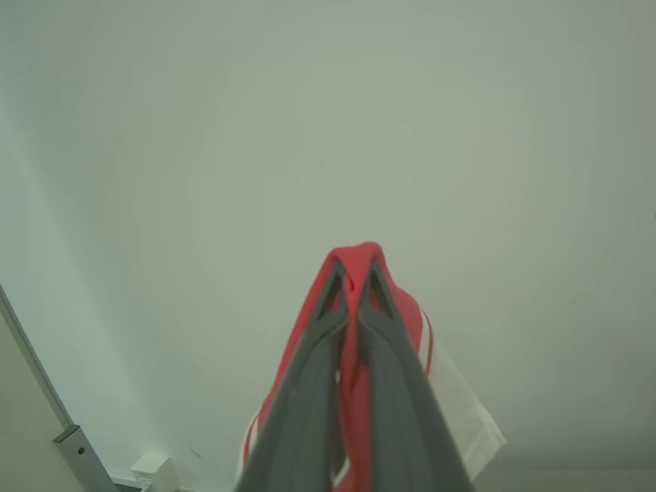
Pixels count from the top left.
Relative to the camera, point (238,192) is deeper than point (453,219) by 3.7 inches.
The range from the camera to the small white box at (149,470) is 29.2 inches.
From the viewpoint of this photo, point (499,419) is 18.7 inches away.
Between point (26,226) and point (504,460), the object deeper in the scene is point (26,226).
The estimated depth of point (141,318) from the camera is 26.2 inches.
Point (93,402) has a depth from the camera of 30.9 inches.
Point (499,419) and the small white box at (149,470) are 29.8 inches apart.
